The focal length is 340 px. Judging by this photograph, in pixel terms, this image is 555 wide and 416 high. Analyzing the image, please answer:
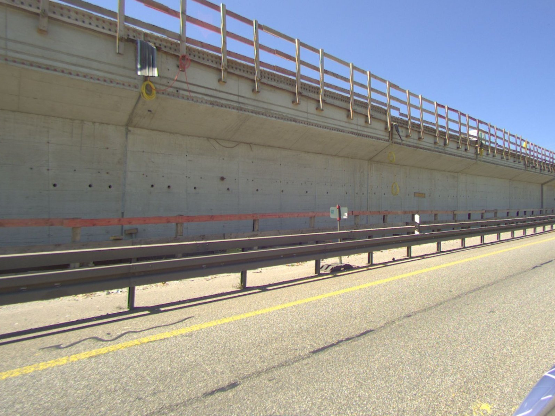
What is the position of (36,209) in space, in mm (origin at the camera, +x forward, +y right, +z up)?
(7470, -5217, -26)

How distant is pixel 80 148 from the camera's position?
26.3ft

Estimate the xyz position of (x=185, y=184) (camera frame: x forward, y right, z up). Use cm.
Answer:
(969, -259, 63)

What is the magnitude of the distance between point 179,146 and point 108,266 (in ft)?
12.6

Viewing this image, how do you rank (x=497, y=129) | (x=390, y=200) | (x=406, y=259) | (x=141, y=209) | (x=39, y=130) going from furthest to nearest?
(x=497, y=129)
(x=390, y=200)
(x=406, y=259)
(x=141, y=209)
(x=39, y=130)

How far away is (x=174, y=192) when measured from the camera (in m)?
9.49

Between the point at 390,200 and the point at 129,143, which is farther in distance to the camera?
the point at 390,200

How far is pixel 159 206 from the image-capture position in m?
9.19

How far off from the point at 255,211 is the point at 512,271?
7069 mm

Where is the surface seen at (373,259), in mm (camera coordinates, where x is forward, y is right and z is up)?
(8955, 2503, -1284)

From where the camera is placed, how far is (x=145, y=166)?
29.5 ft

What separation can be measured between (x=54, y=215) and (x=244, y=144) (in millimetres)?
5521

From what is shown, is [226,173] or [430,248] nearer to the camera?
[226,173]

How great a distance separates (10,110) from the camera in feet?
23.5

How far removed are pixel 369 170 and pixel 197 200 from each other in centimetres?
844

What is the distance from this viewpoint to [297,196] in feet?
40.8

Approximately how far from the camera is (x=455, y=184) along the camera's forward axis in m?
20.9

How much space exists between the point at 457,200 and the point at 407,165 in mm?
6078

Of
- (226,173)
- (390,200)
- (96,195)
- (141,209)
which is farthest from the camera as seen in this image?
(390,200)

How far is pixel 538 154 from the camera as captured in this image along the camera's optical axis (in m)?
28.5

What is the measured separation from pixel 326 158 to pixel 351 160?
1570mm

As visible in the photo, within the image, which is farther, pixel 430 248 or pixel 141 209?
pixel 430 248

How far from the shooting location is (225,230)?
1053 cm
